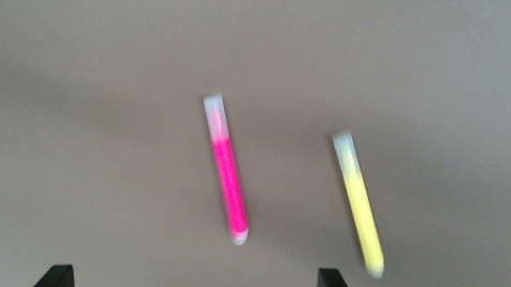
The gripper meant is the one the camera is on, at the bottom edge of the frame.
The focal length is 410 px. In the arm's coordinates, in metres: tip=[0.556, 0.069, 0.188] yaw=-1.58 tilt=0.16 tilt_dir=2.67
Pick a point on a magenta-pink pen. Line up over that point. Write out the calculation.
Magenta-pink pen: pixel (222, 147)
Spot straight below the gripper: (227, 141)
Offset right in the picture ≈ -0.005 m
Offset up in the picture ≈ -0.005 m
Picture right, in the arm's axes = (cos(yaw), sin(yaw)) = (cos(-1.58), sin(-1.58)) = (-0.009, -1.000)
Picture up, in the arm's axes = (-sin(yaw), cos(yaw)) = (1.000, -0.009)
Move = offset right * picture right + offset up * picture up = -0.005 * (-0.009, -1.000) + (-0.005) * (1.000, -0.009) = (-0.005, 0.005) m
New position = tip + move = (0.556, 0.069) + (-0.005, 0.005) = (0.551, 0.074) m
Distance to move = sqrt((-0.005)^2 + 0.005^2) = 0.007 m
Lined up before the move (within 0.02 m)? 0.007 < 0.02, so yes
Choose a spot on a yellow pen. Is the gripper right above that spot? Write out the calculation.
Yellow pen: pixel (344, 142)
Spot straight below the gripper: (227, 141)
Offset right in the picture ≈ 0.095 m
Offset up in the picture ≈ -0.001 m
Picture right, in the arm's axes = (cos(yaw), sin(yaw)) = (cos(-1.58), sin(-1.58)) = (-0.009, -1.000)
Picture up, in the arm's axes = (-sin(yaw), cos(yaw)) = (1.000, -0.009)
Move = offset right * picture right + offset up * picture up = 0.095 * (-0.009, -1.000) + (-0.001) * (1.000, -0.009) = (-0.002, -0.095) m
New position = tip + move = (0.556, 0.069) + (-0.002, -0.095) = (0.554, -0.026) m
Distance to move = sqrt((-0.002)^2 + (-0.095)^2) = 0.095 m
Lined up (within 0.02 m)? 0.095 >= 0.02, so no
